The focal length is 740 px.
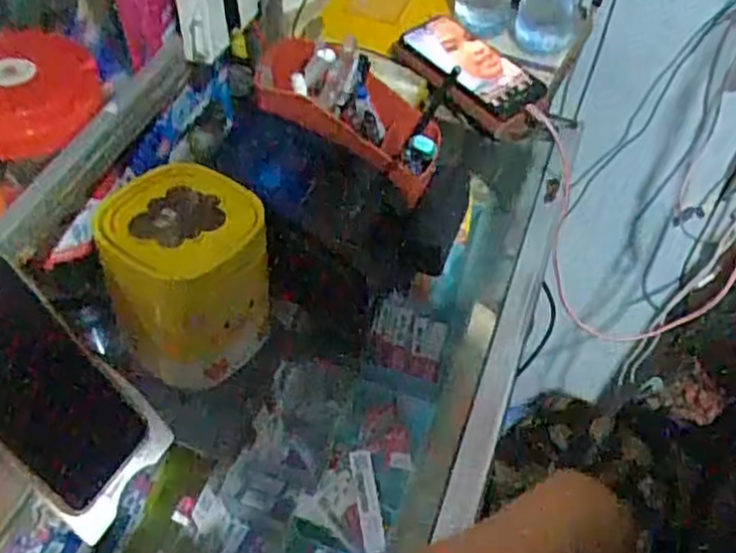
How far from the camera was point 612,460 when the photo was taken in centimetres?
36.5

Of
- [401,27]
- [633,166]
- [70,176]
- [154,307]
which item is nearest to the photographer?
[154,307]

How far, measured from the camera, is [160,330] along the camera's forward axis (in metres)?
0.54

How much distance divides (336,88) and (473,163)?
0.800ft

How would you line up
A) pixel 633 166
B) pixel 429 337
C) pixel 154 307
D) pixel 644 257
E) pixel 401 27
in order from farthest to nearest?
pixel 644 257 → pixel 633 166 → pixel 401 27 → pixel 429 337 → pixel 154 307

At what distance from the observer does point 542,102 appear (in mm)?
796

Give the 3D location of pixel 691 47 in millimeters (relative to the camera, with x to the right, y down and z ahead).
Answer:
(366, -259, 838)

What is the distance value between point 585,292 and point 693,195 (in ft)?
0.71

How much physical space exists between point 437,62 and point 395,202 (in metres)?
0.17

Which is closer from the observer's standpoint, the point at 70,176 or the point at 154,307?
the point at 154,307

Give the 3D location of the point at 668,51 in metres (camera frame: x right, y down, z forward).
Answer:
(0.343, -0.257, 0.846)

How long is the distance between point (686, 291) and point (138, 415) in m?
0.66

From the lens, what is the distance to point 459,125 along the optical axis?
0.79 meters

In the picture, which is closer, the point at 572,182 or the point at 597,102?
the point at 597,102

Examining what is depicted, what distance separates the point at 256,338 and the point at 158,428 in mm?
108

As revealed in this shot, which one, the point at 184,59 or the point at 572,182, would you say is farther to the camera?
the point at 572,182

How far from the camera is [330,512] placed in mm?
627

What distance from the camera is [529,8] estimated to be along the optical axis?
0.83 meters

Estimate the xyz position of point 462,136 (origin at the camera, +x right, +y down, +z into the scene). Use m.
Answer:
(0.103, -0.151, 0.804)

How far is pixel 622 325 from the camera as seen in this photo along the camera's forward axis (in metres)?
1.16

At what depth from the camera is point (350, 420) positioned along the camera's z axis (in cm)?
70.3

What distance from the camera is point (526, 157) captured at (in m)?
0.86

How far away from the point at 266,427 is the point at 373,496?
0.12 metres
